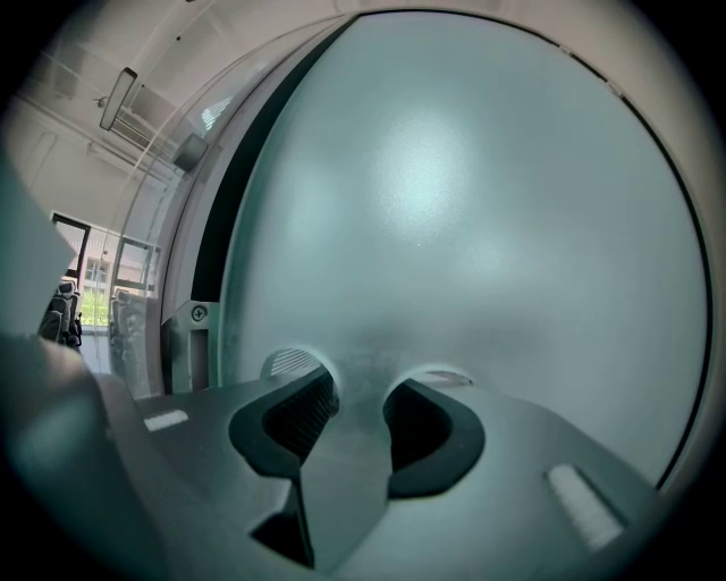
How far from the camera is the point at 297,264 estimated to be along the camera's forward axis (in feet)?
0.357

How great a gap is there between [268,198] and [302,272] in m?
0.069

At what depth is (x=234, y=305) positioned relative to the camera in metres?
0.115

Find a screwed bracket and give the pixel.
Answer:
[199,312]

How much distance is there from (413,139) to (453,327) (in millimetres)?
138

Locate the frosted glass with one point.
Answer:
(454, 204)

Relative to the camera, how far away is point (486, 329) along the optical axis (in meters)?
0.093

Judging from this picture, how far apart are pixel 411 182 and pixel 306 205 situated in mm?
73

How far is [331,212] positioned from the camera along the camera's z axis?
4.23 inches

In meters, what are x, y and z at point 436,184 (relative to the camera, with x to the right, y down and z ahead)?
(0.050, -0.069, 0.099)

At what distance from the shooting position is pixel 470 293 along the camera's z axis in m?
0.095

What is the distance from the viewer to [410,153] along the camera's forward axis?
102 mm

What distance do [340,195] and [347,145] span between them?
0.151ft

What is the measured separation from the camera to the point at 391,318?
0.100 meters

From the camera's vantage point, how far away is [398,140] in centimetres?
10.4

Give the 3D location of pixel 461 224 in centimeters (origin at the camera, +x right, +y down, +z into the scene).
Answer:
(6.4, -4.0, 9.7)
